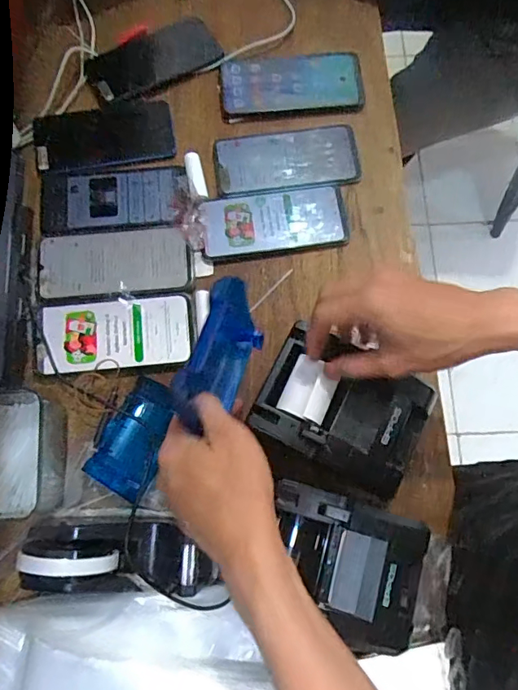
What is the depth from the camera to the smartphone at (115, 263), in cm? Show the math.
Opposite edges: (39, 270), (190, 256)
Physical size across the line of sight ~ 16.8 cm
Size in pixels = sqrt((190 - 39)**2 + (270 - 256)**2) = 152 px
Focal length ~ 490 px
Distance from the camera = focal length * physical size / size in pixels = 490 * 16.8 / 152 = 54.2 cm
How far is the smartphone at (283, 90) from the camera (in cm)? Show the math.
Opposite edges: (220, 90), (362, 79)
Physical size across the line of sight ~ 17.6 cm
Size in pixels = sqrt((362 - 220)**2 + (90 - 79)**2) = 142 px
Distance from the camera = focal length * physical size / size in pixels = 490 * 17.6 / 142 = 60.7 cm
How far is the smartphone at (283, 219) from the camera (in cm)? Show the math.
Opposite edges: (204, 232), (345, 213)
Physical size across the line of sight ~ 16.1 cm
Size in pixels = sqrt((345 - 204)**2 + (232 - 213)**2) = 142 px
Distance from the camera = focal length * physical size / size in pixels = 490 * 16.1 / 142 = 55.6 cm
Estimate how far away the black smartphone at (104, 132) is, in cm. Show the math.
Opposite edges: (34, 148), (173, 126)
Physical size across the line of sight ~ 16.6 cm
Size in pixels = sqrt((173 - 34)**2 + (148 - 126)**2) = 141 px
Distance from the camera = focal length * physical size / size in pixels = 490 * 16.6 / 141 = 57.7 cm
